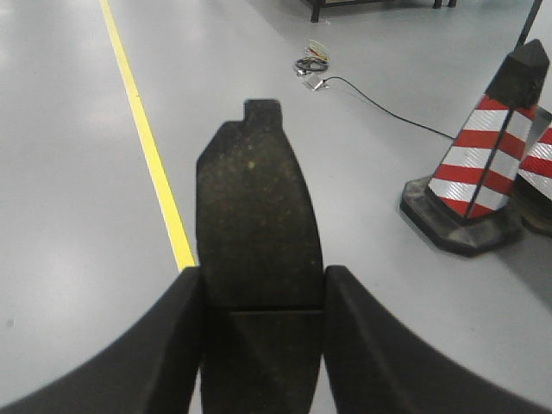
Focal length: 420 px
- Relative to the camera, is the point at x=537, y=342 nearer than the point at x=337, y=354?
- no
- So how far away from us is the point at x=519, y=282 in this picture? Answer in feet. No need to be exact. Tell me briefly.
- Around 5 ft.
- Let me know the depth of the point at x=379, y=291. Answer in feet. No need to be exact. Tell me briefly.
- Maybe 4 ft.
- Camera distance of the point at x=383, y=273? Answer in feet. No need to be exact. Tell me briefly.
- The depth is 5 ft.
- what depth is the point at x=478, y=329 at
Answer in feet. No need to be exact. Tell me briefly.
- Roughly 4 ft from the viewpoint.
